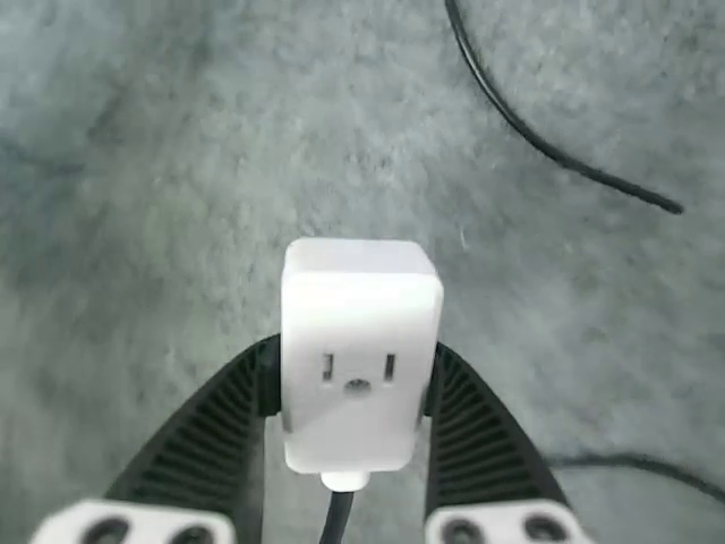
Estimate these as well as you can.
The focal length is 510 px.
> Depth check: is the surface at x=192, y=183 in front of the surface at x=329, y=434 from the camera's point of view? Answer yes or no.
no
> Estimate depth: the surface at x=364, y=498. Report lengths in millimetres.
198
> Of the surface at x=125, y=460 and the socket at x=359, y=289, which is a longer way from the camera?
surface at x=125, y=460
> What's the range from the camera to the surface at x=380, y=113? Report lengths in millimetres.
180
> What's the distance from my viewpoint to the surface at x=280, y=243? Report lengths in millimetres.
186
